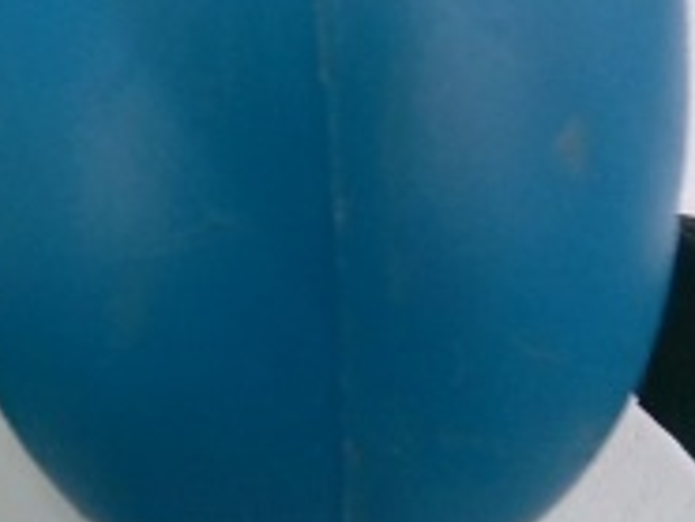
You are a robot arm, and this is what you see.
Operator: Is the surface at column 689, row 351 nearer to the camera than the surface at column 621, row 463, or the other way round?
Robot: the surface at column 689, row 351
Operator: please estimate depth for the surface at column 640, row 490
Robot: 8.0 inches
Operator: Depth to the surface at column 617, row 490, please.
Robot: 7.9 inches
